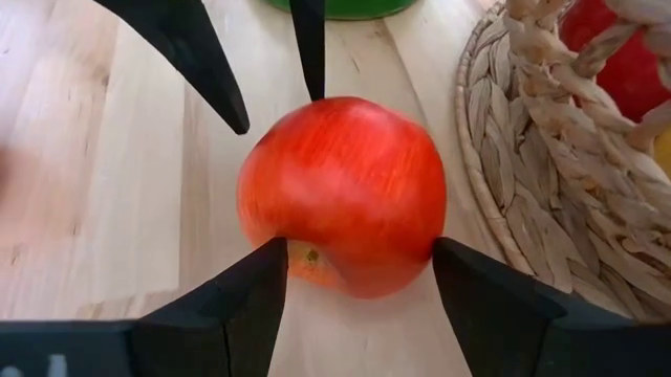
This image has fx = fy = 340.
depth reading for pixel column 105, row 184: 17.5 centimetres
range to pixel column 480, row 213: 17.1 centimetres
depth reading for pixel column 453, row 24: 24.6 centimetres
